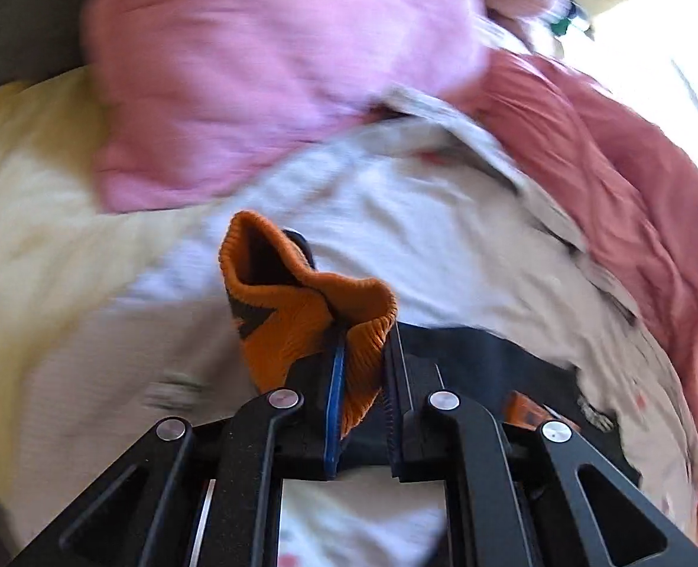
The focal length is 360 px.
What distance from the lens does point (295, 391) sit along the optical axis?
0.266ft

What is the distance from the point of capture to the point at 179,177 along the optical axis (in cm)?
24.5

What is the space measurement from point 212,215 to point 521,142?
0.559 metres

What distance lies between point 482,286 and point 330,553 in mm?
313

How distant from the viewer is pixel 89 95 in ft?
0.747

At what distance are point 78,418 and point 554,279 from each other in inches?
22.45

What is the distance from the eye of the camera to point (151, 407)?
17.3cm

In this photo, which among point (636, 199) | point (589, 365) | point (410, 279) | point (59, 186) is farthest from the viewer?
point (636, 199)

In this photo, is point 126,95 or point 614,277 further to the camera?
point 614,277

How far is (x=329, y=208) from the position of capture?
31.6 centimetres

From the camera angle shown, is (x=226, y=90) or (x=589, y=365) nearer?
(x=226, y=90)

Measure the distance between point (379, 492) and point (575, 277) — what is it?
501mm

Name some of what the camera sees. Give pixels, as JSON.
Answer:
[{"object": "cream pillow", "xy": [8, 221]}]

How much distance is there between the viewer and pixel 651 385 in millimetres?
553

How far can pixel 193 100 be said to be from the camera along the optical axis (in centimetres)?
21.1

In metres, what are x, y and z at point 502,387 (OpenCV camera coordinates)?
(0.149, 0.105, 0.326)

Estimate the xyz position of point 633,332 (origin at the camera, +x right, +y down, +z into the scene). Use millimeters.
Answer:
(573, 118, 571)

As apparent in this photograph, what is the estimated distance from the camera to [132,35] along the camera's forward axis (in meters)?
0.171
